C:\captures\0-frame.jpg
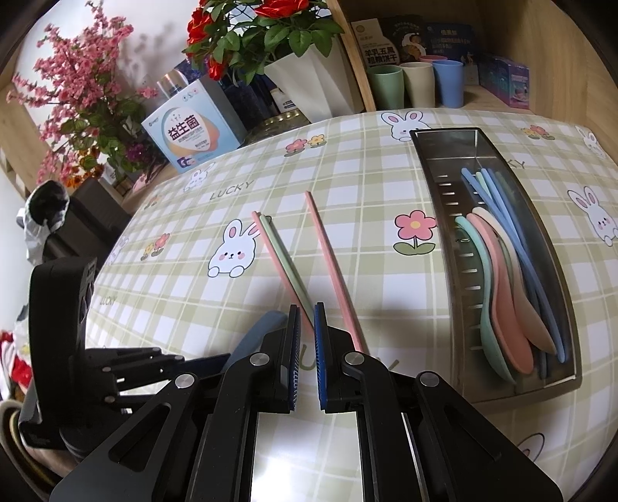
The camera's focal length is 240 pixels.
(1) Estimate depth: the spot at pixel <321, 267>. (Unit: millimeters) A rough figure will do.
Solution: 219 mm
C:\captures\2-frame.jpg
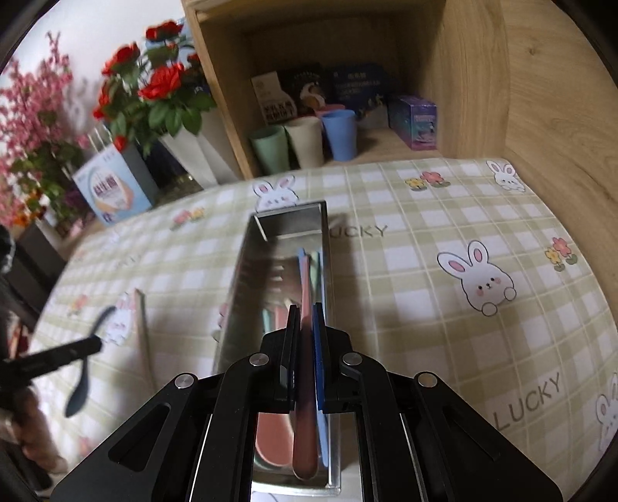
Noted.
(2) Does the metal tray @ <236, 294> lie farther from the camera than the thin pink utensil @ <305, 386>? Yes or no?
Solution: Yes
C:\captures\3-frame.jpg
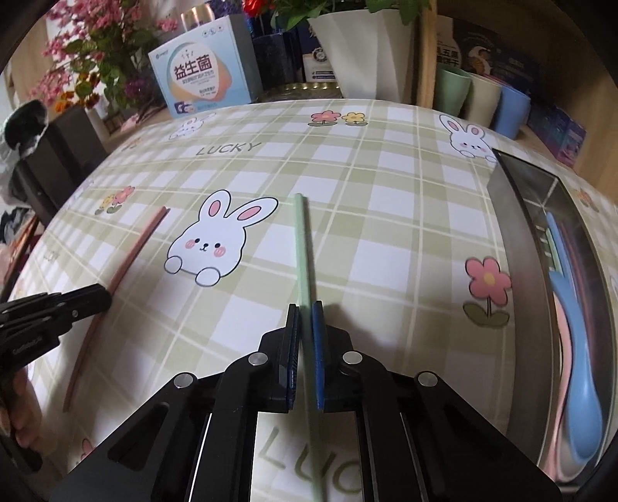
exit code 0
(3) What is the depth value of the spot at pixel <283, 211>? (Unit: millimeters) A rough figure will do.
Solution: 182 mm
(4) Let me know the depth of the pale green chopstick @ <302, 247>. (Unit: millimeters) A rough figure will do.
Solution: 156 mm
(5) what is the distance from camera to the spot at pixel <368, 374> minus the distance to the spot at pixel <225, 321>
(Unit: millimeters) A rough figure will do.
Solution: -64 mm
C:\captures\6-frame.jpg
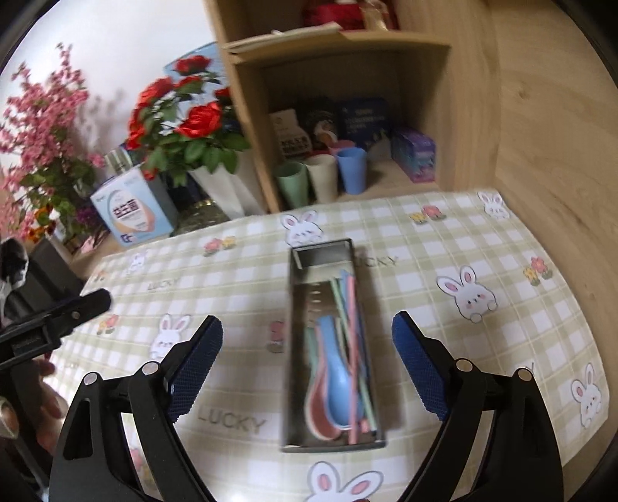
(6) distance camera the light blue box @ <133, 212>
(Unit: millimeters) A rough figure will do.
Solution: 598 mm
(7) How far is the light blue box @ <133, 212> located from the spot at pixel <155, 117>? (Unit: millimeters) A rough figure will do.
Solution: 413 mm
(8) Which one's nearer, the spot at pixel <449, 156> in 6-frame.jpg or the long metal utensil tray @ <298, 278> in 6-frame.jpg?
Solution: The long metal utensil tray @ <298, 278> in 6-frame.jpg
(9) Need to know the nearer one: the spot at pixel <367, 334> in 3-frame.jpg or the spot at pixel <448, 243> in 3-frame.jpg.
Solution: The spot at pixel <367, 334> in 3-frame.jpg
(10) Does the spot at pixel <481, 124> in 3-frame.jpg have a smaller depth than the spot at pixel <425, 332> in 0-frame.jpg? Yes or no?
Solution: No
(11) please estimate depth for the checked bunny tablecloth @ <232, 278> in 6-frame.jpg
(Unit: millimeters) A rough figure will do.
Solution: 407 mm
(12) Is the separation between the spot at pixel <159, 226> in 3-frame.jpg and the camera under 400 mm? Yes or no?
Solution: Yes
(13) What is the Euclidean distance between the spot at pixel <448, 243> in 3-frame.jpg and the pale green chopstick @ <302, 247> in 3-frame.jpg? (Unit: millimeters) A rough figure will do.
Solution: 103 mm
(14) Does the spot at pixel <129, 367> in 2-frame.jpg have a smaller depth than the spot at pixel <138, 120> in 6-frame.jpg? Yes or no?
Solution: Yes
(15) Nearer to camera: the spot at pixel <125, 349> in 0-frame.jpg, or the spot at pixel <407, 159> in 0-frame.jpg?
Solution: The spot at pixel <125, 349> in 0-frame.jpg
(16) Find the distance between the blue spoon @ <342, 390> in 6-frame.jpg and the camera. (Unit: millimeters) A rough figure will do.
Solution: 213 mm
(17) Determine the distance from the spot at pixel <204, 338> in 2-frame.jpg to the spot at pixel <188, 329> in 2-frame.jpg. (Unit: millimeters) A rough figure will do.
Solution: 28 mm
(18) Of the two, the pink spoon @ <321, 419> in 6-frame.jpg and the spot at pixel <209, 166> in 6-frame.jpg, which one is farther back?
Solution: The spot at pixel <209, 166> in 6-frame.jpg
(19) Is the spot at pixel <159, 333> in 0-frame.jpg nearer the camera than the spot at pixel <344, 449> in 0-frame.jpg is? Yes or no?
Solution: No
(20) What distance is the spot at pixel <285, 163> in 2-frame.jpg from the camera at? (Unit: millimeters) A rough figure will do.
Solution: 461 mm
